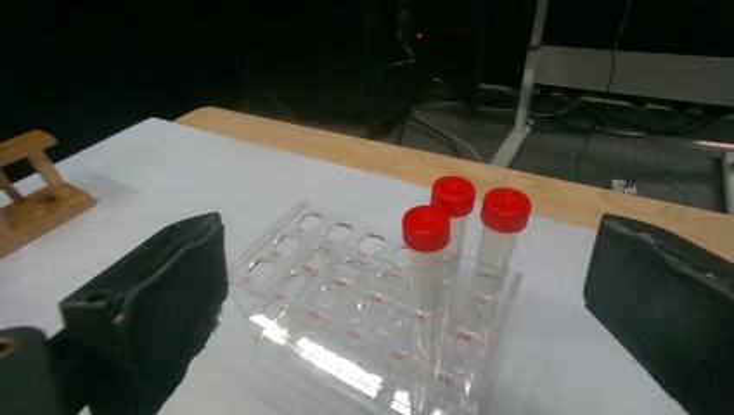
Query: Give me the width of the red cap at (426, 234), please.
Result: Close to 0.019 m.
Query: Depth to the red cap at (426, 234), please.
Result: Looks like 0.157 m.
